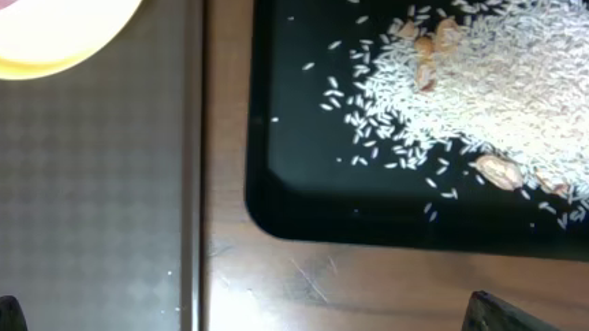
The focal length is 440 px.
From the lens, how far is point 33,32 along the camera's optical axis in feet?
0.89

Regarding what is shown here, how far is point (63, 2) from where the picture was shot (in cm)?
26.7

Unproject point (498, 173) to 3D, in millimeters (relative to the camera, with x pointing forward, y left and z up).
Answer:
(282, -120, -5)

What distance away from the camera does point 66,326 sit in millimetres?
287

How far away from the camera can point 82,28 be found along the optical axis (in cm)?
27.1

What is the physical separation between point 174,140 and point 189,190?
3.4 centimetres

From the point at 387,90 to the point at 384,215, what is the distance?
0.251ft

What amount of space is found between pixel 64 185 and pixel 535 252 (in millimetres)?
294

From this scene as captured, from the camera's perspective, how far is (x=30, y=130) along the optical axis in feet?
0.92

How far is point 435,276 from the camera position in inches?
11.43

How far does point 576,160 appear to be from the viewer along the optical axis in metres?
0.28

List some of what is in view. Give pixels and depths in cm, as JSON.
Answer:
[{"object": "black tray", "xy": [376, 218], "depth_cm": 28.5}]

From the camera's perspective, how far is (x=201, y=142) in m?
0.28

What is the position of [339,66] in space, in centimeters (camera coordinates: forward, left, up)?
(28.0, -2.6, 6.1)

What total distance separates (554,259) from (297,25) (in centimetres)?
20.0
